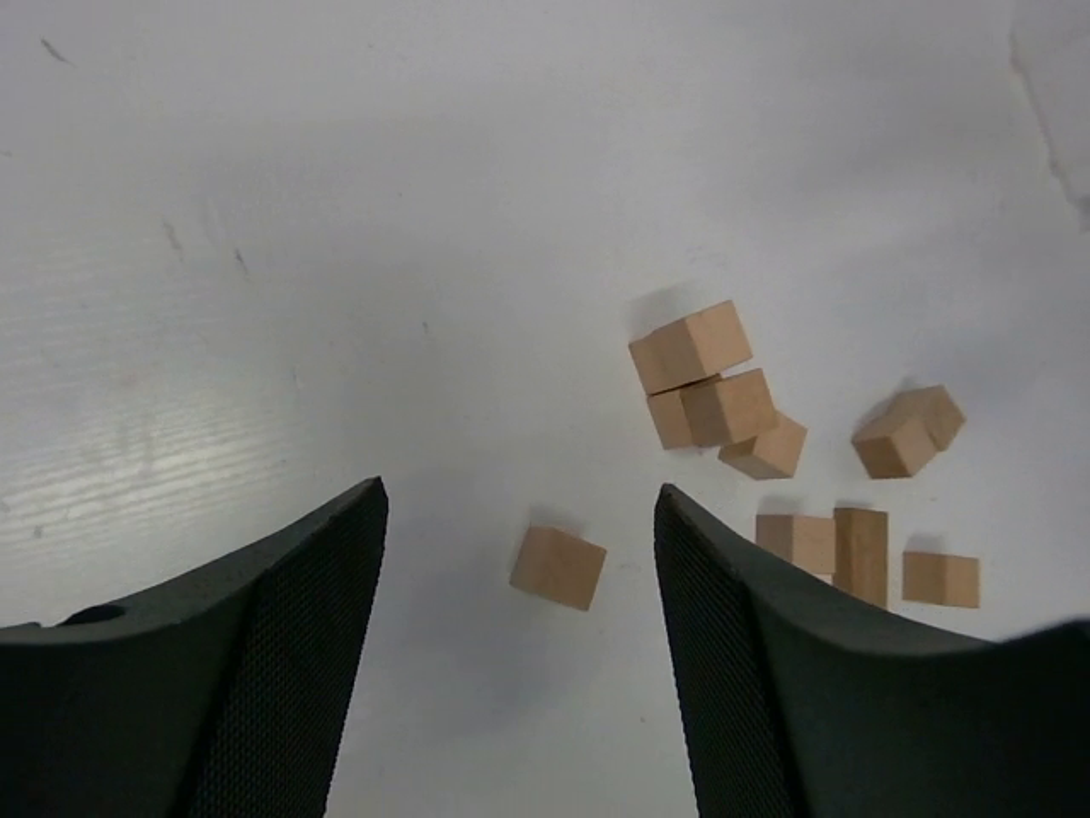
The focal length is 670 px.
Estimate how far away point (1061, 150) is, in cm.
53.1
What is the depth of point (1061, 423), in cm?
49.6
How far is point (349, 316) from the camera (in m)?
0.30
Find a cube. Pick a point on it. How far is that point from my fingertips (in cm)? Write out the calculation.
Where the fingertips would meet: pixel (516, 492), depth: about 14.9 cm
Cube: pixel (557, 570), depth: about 29.9 cm
Forward = object depth - fingertip depth = 29.9 - 14.9 = 15.0 cm
Right of the fingertips: about 1.3 cm
Down from the fingertips: about 5.3 cm
Total distance = sqrt(forward^2 + right^2 + down^2) = sqrt(15.0^2 + 1.3^2 + 5.3^2) = 16.0 cm
